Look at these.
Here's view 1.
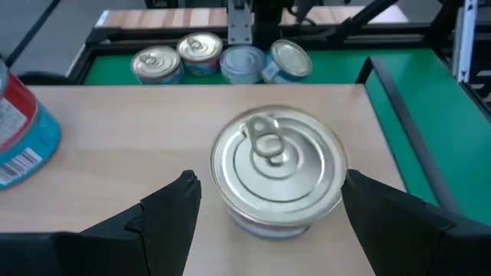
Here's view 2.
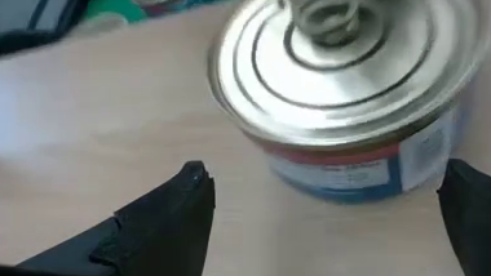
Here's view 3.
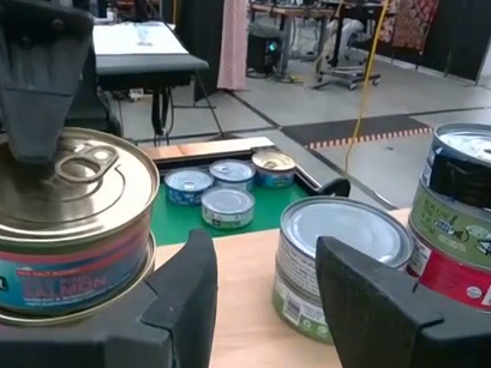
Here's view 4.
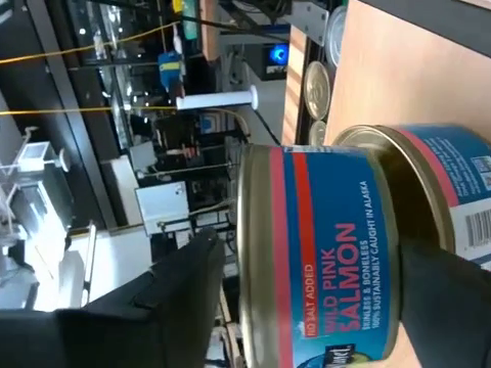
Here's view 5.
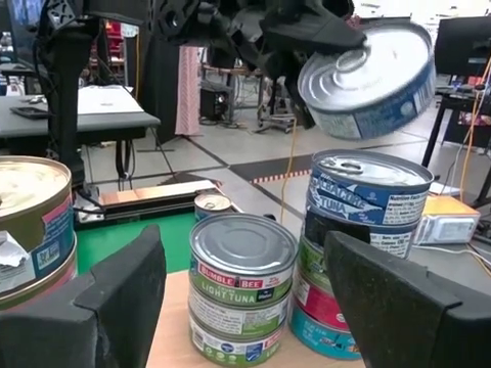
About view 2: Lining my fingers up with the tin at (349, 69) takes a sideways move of 8 millimetres to the right.
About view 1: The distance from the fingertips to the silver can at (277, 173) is 41 millimetres.
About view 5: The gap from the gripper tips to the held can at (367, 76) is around 172 millimetres.
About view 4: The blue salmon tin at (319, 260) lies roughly 21 millimetres from the fingertips.
